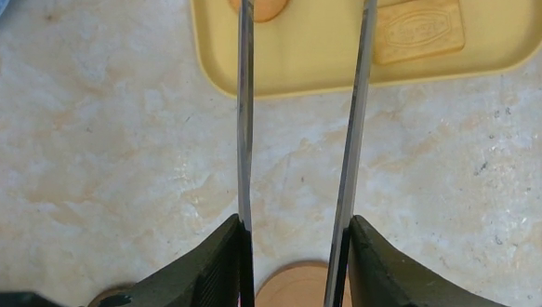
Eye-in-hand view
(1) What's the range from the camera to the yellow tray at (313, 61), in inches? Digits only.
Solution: 10.6
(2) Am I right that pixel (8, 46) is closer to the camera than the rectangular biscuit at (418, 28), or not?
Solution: No.
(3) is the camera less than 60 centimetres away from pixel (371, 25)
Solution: Yes.
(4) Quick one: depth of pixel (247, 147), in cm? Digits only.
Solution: 28.4
